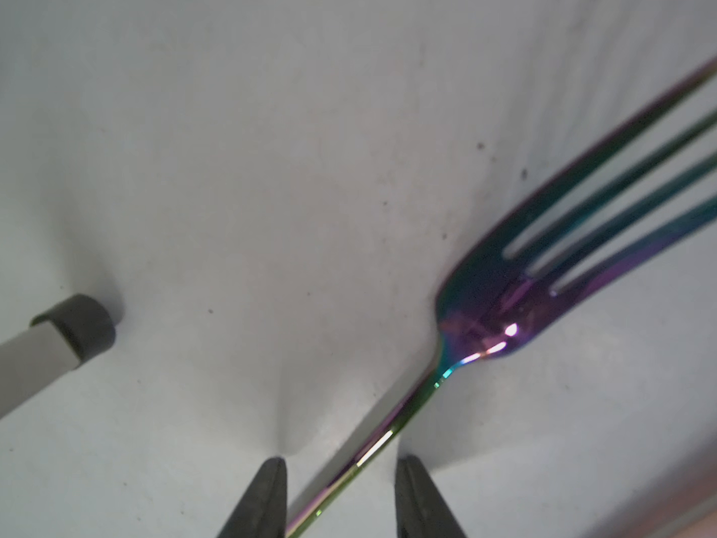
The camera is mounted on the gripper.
> How far from the camera would you say pixel (208,223) is (centimetres)? Number only.
8.2
> Tell me the distance between pixel (359,464) and pixel (173,359). In centimetres, please. Number only.
6.1
> Judge whether pixel (581,511) lies more than 19 cm away from the camera. Answer yes or no.
no
> Given 5 cm, is pixel (302,439) nearer the camera than that? Answer yes or no.
no
> Estimate, in the real 3D scene, the distance from pixel (187,219) to pixel (302,439). In centimetres, please. Number only.
6.6
> what depth is pixel (187,219) at
In centimetres, please. Number only.
8.2
